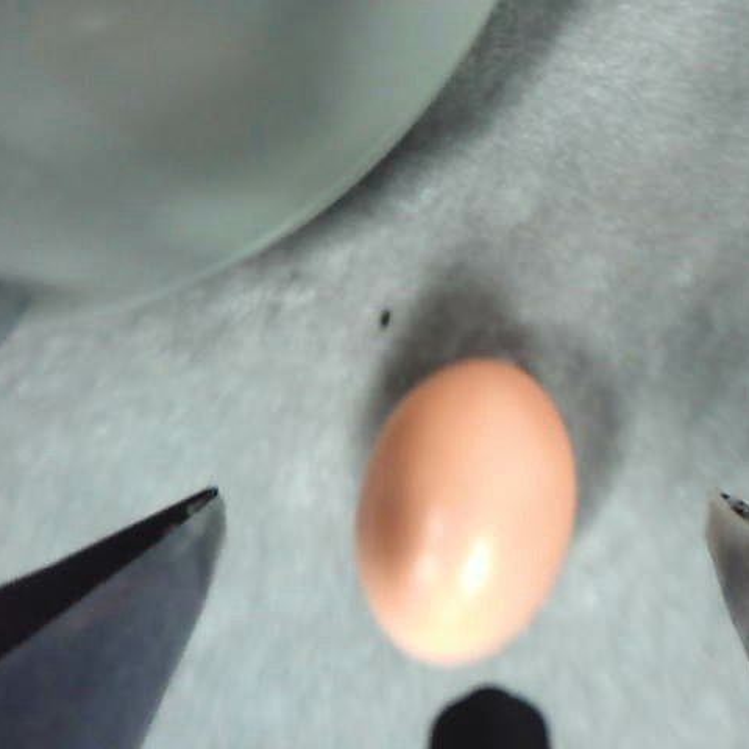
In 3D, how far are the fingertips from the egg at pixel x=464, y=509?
About 7 mm straight-line.
